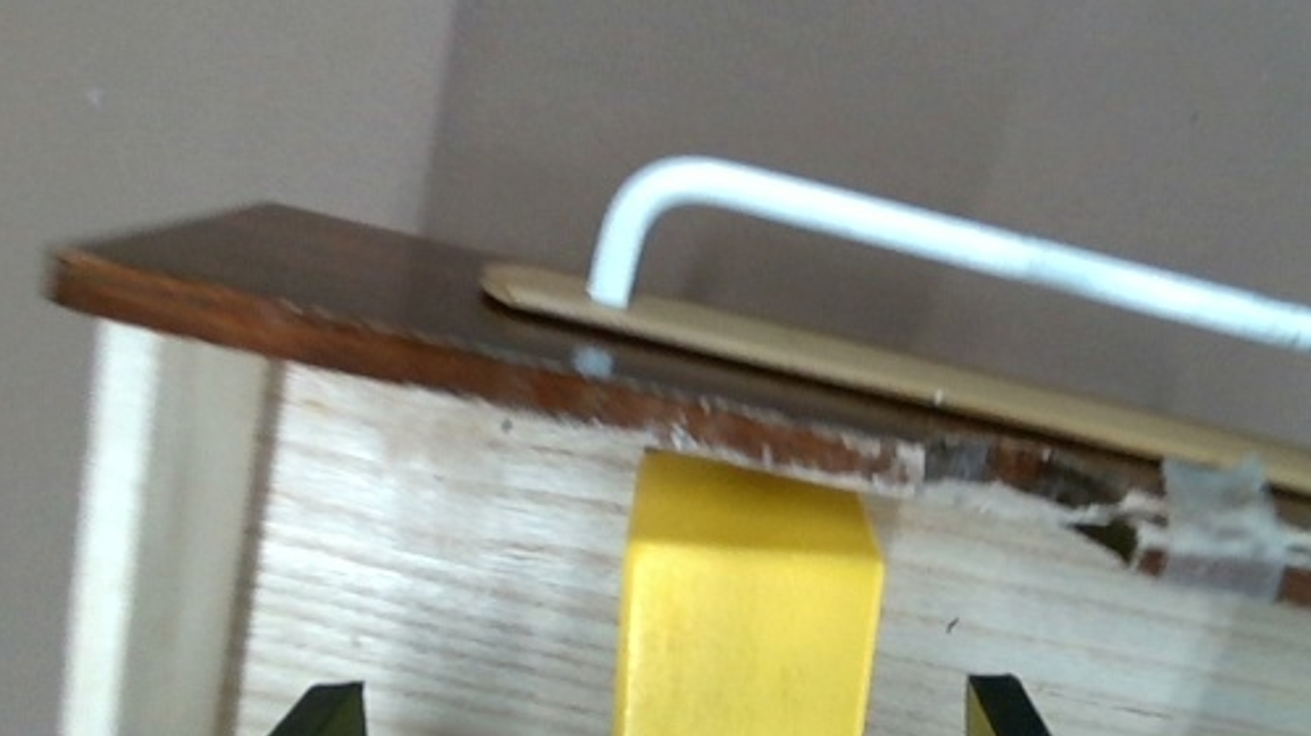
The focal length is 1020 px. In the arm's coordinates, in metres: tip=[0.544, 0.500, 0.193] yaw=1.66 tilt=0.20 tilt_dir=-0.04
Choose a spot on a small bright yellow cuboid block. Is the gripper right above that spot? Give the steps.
Small bright yellow cuboid block: pixel (755, 571)
Where the gripper would land: (677, 613)
Offset right in the picture ≈ 0.015 m
Offset up in the picture ≈ 0.008 m
Picture right, in the arm's axes = (cos(yaw), sin(yaw)) = (cos(1.66), sin(1.66)) = (-0.089, 0.996)
Picture up, in the arm's axes = (-sin(yaw), cos(yaw)) = (-0.996, -0.089)
Move = offset right * picture right + offset up * picture up = 0.015 * (-0.089, 0.996) + 0.008 * (-0.996, -0.089) = (-0.009, 0.014) m
Target = tip + move = (0.544, 0.500) + (-0.009, 0.014) = (0.535, 0.514) m
Distance to move = sqrt((-0.009)^2 + 0.014^2) = 0.017 m
Lined up (within 0.02 m)? 0.017 < 0.02, so yes
